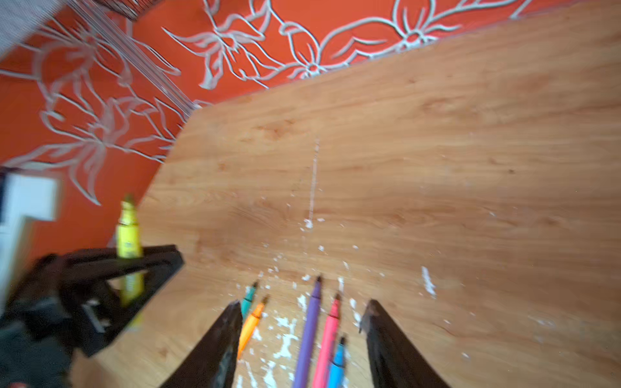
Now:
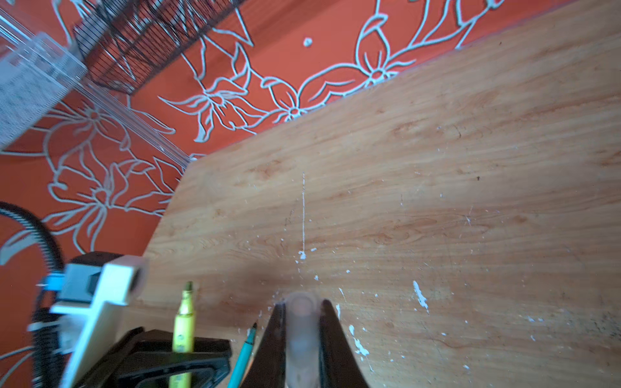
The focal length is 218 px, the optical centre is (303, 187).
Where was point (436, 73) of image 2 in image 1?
[483, 45]
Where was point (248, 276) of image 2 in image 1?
[250, 236]
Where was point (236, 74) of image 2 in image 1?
[253, 13]
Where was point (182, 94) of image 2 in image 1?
[190, 28]
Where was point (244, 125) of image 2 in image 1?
[255, 76]
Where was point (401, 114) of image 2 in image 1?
[435, 88]
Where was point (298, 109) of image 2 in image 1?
[317, 65]
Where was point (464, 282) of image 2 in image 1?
[477, 276]
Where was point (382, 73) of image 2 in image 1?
[419, 36]
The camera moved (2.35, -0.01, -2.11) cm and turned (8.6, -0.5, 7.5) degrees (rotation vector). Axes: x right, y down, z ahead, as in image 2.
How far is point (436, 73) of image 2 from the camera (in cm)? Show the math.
Same point in image 1: (483, 45)
Lens distortion: small, but non-square pixels can throw off triangulation
Depth ≈ 41.6 cm
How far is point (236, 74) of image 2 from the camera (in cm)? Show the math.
Same point in image 1: (253, 13)
Lens distortion: small, but non-square pixels can throw off triangulation
Depth ≈ 56.3 cm
